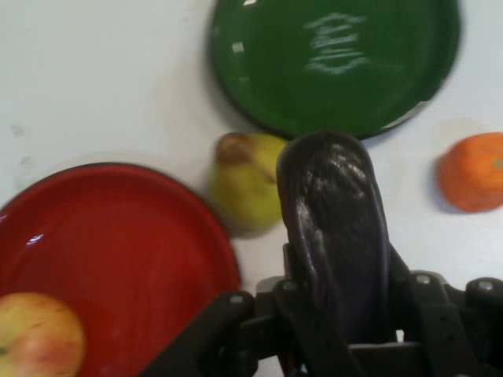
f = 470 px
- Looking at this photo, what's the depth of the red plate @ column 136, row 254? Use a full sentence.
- The picture puts the red plate @ column 136, row 254 at a depth of 0.410 metres.
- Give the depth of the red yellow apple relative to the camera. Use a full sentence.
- From where the picture was taken, the red yellow apple is about 0.328 metres away.
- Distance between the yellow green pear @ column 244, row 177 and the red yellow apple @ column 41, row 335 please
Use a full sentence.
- Going straight from the yellow green pear @ column 244, row 177 to the red yellow apple @ column 41, row 335 covers 0.176 metres.
